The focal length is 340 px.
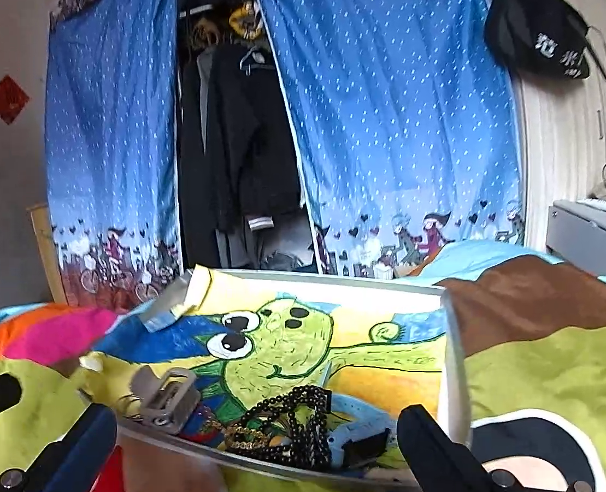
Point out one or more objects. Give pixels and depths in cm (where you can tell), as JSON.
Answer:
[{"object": "grey box", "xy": [590, 237]}, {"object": "black beads", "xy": [301, 422], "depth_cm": 23.1}, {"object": "black bag", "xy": [536, 35]}, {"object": "clip", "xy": [167, 395], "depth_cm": 24.6}, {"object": "gold chain", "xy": [246, 439]}]

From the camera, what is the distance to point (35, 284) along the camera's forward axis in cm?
187.3

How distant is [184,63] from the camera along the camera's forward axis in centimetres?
92.0

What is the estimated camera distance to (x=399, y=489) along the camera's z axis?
6.89 inches

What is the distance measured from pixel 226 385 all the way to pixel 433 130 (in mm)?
837

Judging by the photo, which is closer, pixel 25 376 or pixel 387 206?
pixel 25 376

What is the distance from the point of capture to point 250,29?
0.938 m

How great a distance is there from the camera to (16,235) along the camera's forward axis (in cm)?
173.1

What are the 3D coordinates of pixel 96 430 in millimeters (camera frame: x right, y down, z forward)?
(-61, 53, 75)

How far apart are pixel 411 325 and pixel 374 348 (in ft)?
0.193

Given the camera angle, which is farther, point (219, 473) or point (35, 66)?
point (35, 66)

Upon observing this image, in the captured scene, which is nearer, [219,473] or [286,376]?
[219,473]

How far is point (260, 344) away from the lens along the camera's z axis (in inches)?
14.01

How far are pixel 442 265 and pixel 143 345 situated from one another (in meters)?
0.489

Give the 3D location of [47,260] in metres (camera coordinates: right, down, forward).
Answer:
(-1.294, 0.012, 1.362)

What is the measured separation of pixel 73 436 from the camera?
66 millimetres

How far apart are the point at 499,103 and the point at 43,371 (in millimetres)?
1175

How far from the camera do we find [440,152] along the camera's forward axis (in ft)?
2.782
